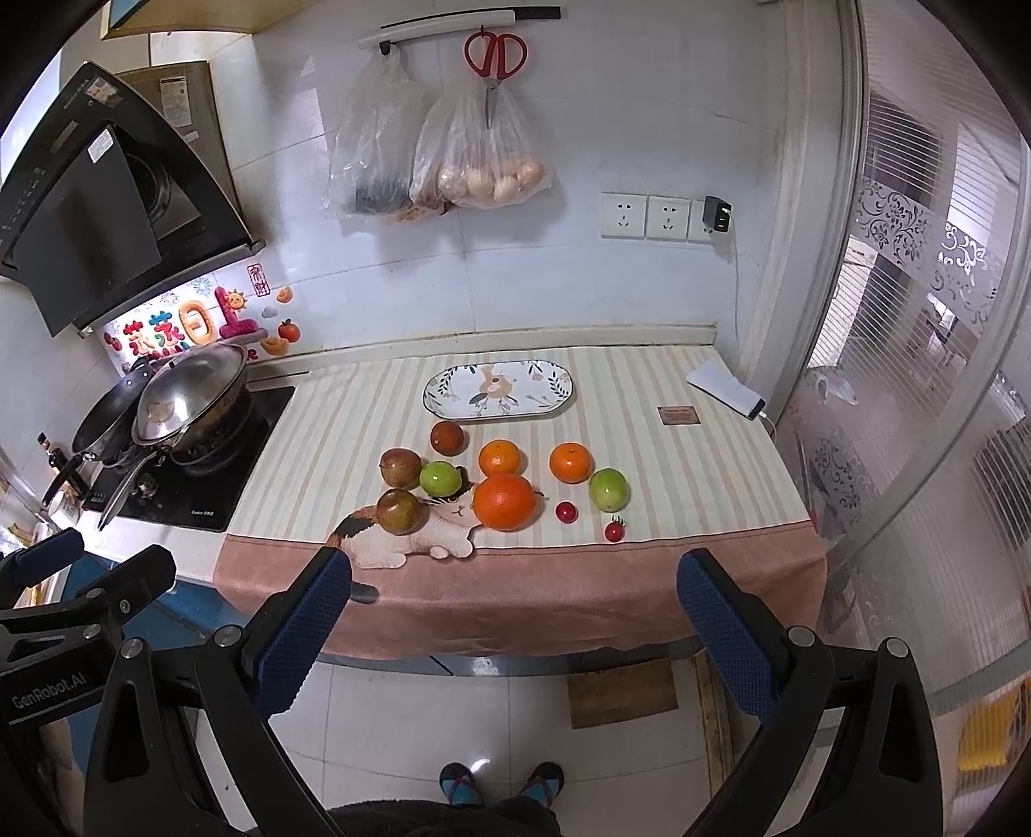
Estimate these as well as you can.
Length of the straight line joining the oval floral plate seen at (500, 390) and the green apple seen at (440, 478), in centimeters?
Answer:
around 24.6 cm
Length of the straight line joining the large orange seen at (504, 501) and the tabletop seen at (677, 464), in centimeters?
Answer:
around 29.3 cm
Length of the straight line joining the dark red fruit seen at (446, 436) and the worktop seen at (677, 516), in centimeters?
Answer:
around 37.6 cm
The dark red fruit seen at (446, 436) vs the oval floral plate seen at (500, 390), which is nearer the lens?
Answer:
the dark red fruit
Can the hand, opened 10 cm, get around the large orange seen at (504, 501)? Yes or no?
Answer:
yes
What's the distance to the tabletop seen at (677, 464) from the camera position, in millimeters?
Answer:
around 606 mm
